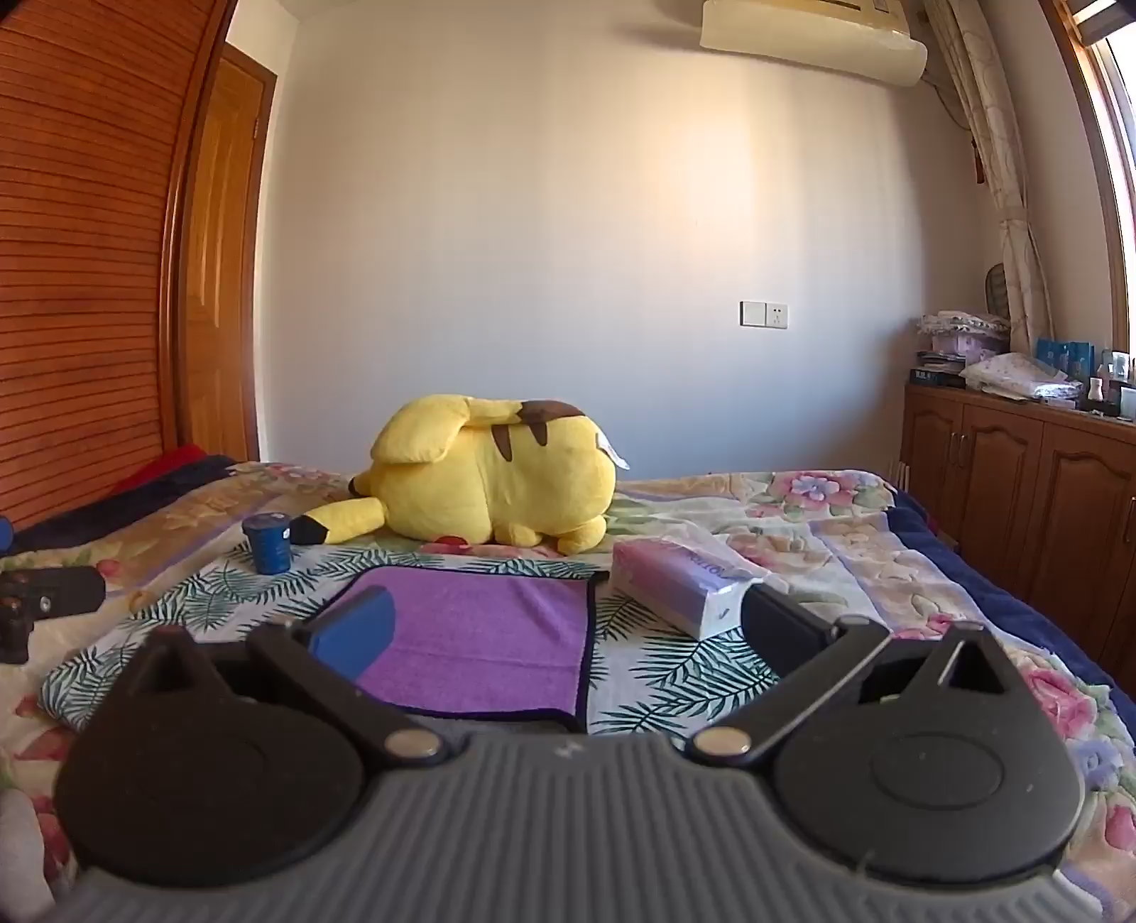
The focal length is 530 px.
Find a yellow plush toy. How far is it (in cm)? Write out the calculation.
Position in the image: (515, 472)
Opposite edges: (457, 536), (462, 396)
Size in the image = √((462 - 457)² + (536 - 396)²) = 140 px
Real size ≈ 21.6 cm
Depth = focal length × real size / size in the image = 530 × 21.6 / 140 = 81.8 cm
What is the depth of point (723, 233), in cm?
162.4
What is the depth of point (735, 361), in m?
1.71
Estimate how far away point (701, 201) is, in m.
1.61
